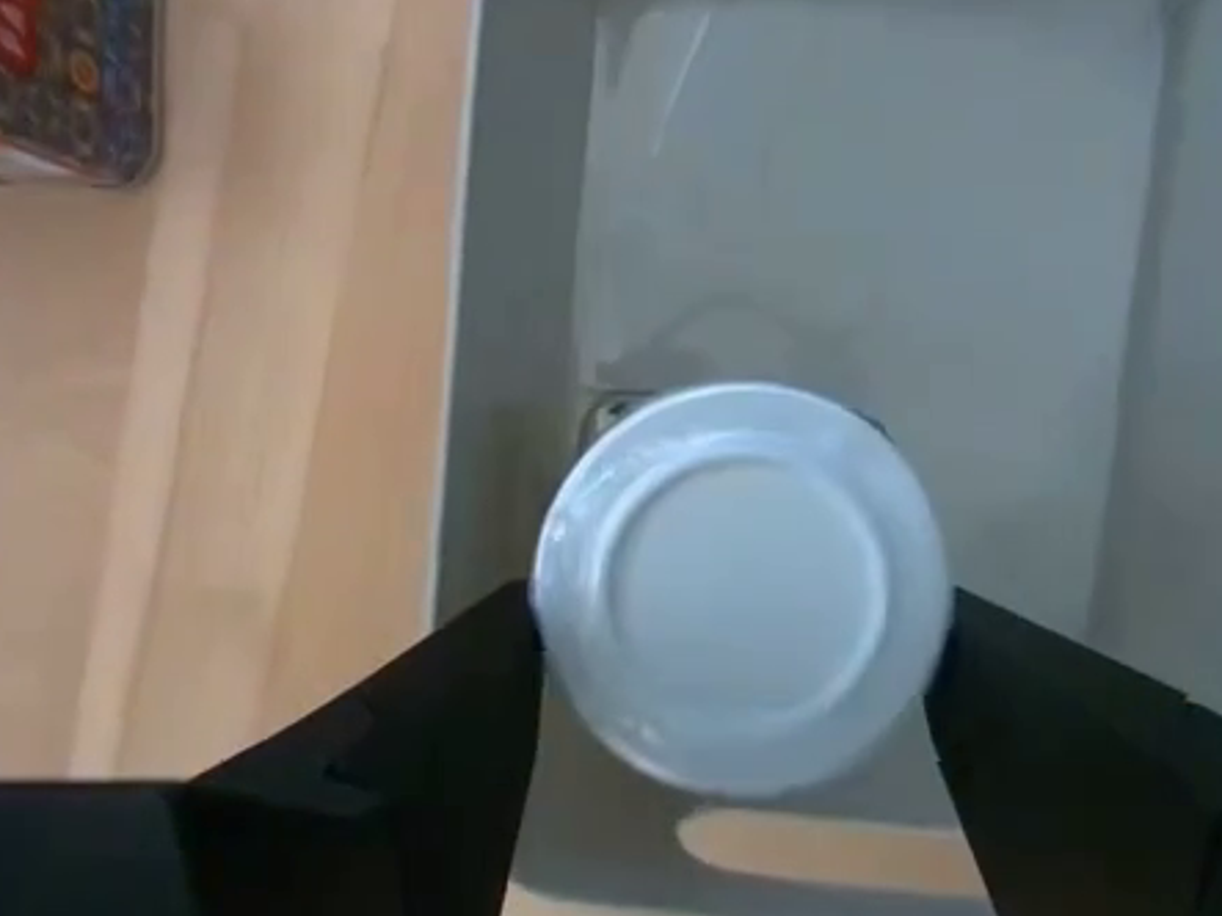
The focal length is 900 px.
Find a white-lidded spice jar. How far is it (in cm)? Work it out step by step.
Position in the image: (737, 586)
Opposite edges: (680, 389), (802, 788)
Size in pixels = √((802 - 680)² + (788 - 389)²) = 417 px
Actual size ≈ 4.5 cm
Distance from the camera = focal length · actual size / size in pixels = 900 · 4.5 / 417 = 9.7 cm
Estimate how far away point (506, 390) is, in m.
0.140
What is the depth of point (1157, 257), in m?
0.193
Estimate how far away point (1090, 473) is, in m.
0.200
